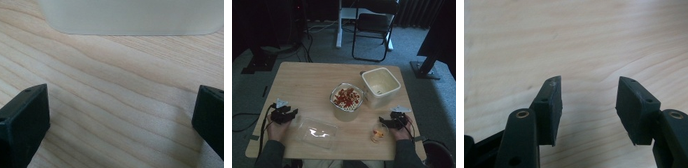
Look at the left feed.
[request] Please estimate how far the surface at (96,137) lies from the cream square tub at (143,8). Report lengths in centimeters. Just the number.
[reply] 8.1
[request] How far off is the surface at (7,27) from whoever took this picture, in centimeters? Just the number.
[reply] 13.5
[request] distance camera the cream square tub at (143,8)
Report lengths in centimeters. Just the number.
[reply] 11.3
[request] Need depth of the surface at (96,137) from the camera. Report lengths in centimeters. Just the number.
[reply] 9.8
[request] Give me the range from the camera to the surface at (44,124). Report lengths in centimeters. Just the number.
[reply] 8.3
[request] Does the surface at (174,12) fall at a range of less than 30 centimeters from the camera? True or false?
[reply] True
